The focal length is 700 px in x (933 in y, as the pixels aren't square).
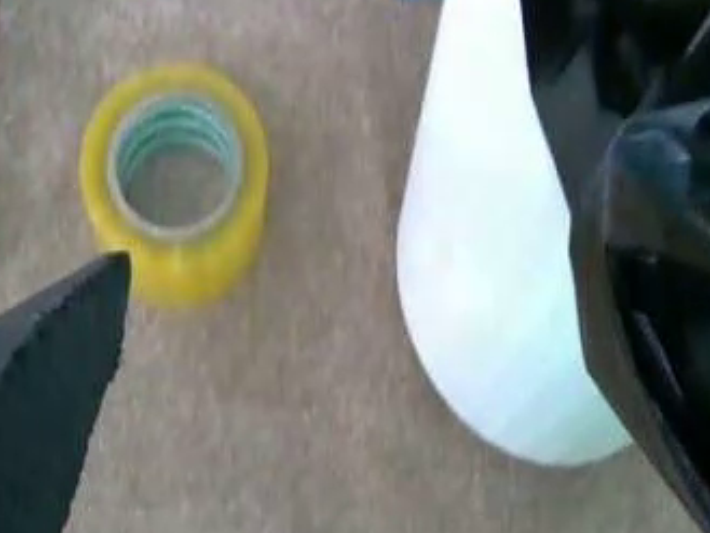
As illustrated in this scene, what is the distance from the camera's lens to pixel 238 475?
15.69 inches

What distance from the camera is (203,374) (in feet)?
1.352

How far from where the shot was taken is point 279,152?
0.461 meters

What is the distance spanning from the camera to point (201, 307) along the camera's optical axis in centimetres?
42.2

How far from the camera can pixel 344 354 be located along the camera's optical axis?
0.429 m

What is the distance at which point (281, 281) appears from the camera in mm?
435

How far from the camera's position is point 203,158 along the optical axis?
0.443m

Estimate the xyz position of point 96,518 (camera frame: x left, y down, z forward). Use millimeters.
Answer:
(142, 104, 383)

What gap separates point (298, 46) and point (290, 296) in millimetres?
139

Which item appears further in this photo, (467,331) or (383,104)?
(383,104)

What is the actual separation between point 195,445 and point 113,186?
0.120 metres

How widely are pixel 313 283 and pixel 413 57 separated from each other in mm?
146

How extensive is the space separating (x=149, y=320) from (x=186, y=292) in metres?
0.027

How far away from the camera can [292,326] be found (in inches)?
16.90

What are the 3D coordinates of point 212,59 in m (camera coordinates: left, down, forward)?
(0.096, -0.106, 0.477)

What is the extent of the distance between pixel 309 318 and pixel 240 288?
45mm

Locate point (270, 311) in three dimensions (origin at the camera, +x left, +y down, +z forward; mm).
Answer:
(50, 21, 429)

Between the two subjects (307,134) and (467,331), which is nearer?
(467,331)

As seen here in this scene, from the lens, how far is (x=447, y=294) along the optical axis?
36.1cm

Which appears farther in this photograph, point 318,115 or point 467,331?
point 318,115

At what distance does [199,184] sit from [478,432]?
20.5 cm
